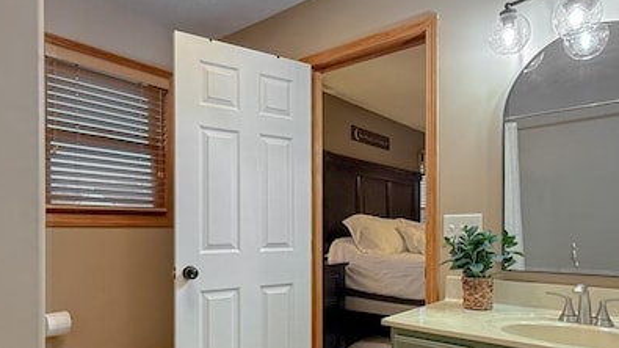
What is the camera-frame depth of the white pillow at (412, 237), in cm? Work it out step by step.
Opposite edges: (411, 220), (411, 253)
Physical size parallel to the image plane ≈ 35.1 cm
Apparent size = 253 − 220 = 33 px
Focal length ≈ 410 px
Depth = focal length × physical size ÷ apparent size = 410 × 35.1 ÷ 33 = 436.1 cm
